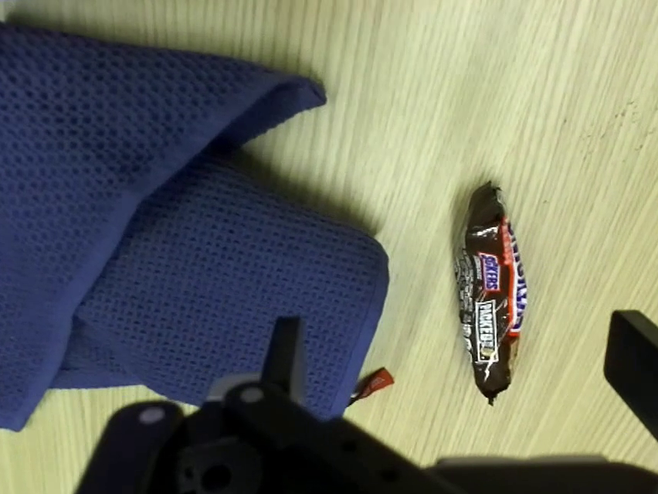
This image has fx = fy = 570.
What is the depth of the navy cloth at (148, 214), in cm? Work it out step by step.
Physical span ~ 16.2 cm
Opposite edges: (140, 383), (156, 48)
Apparent span = sqrt((156 - 140)**2 + (383 - 48)**2) = 335 px
Depth = focal length * physical span / apparent span = 570 * 16.2 / 335 = 27.6 cm
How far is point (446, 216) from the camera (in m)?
0.30
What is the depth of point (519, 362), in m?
0.34
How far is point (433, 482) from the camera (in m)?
0.08
